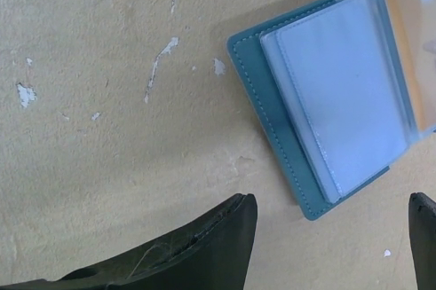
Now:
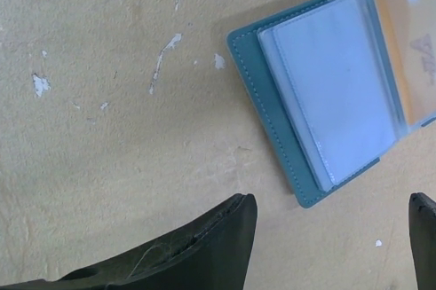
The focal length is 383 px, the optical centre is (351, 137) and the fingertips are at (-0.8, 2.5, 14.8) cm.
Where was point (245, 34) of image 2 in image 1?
[247, 38]
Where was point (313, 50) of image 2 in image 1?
[319, 55]
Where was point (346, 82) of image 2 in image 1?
[355, 88]
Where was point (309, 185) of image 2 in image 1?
[315, 197]
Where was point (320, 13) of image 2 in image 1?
[327, 15]
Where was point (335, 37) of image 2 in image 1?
[343, 40]
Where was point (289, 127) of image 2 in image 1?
[294, 137]
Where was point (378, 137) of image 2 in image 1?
[388, 145]
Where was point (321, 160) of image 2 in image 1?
[327, 170]
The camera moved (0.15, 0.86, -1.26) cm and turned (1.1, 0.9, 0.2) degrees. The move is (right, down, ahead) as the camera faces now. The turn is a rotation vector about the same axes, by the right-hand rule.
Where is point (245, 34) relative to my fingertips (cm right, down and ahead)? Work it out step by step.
Same point in image 1: (247, 38)
Lens distortion: small
Corrected for the turn = (247, 38) rotated by (-1.1, -0.9, -0.2) degrees = (241, 46)
Parallax in y = 46 - 34 = 12 px
Pixels from centre = 46 - 137 = -91 px
Depth = (focal length * move down - pixels from centre * move ahead) / parallax = (383 * 0.86 - (-91) * (-1.26)) / 12 = (329.38 - 114.66) / 12 = 214.72 / 12 = 17.9 cm
Right of the camera = (x - centre x) * depth / focal length = (245 - 351) * 17.9 / 383 = -5.0 cm
Down from the camera = (y - centre y) * depth / focal length = (34 - 137) * 17.9 / 383 = -4.8 cm
From the fingertips = (right, down, depth) - fingertips = (-5.0, -4.8, 17.9) - (-0.8, 2.5, 14.8) = (-4.2, -7.3, 3.1) cm
If I closed now, would that point be between the fingertips? no
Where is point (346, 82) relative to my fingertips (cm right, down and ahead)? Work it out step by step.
Same point in image 1: (355, 88)
Lens distortion: small
Corrected for the turn = (355, 88) rotated by (-1.1, -0.9, -0.2) degrees = (349, 95)
Parallax in y = 95 - 82 = 13 px
Pixels from centre = 95 - 137 = -42 px
Depth = (focal length * move down - pixels from centre * move ahead) / parallax = (383 * 0.86 - (-42) * (-1.26)) / 13 = (329.38 - 52.92) / 13 = 276.46 / 13 = 21.3 cm
Right of the camera = (x - centre x) * depth / focal length = (346 - 351) * 21.3 / 383 = -0.3 cm
Down from the camera = (y - centre y) * depth / focal length = (82 - 137) * 21.3 / 383 = -3.1 cm
From the fingertips = (right, down, depth) - fingertips = (-0.3, -3.1, 21.3) - (-0.8, 2.5, 14.8) = (0.5, -5.6, 6.5) cm
If I closed now, would that point be between the fingertips? no
